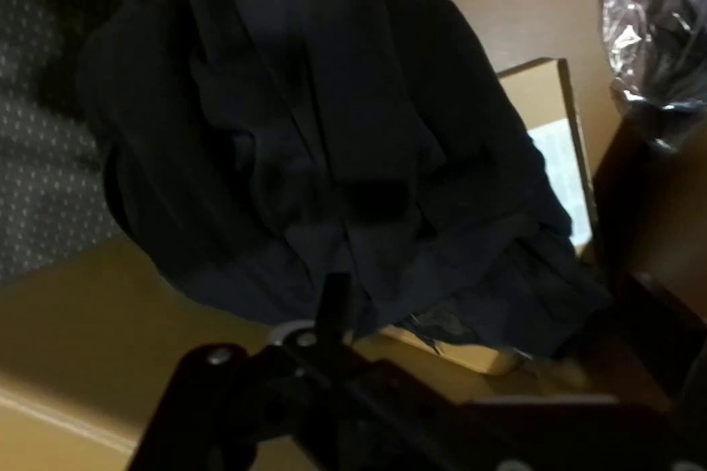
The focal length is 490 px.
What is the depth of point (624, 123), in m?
0.47
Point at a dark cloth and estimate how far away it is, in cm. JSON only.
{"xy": [316, 146], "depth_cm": 34.3}
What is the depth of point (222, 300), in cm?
45.3
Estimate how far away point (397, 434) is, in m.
0.08
